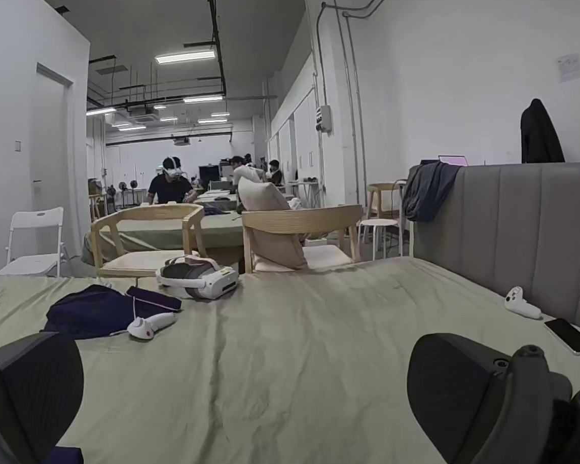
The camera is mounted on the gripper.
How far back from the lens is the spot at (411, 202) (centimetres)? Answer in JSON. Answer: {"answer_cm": 106.8}
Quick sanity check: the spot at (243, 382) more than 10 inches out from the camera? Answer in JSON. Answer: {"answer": true}
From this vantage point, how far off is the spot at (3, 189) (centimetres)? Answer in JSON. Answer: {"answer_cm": 156.9}
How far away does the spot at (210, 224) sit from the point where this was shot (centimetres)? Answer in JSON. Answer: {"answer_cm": 220.4}
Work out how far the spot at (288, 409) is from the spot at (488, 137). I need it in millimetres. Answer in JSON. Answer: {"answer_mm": 2490}
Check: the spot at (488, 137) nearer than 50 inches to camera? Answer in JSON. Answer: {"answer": false}
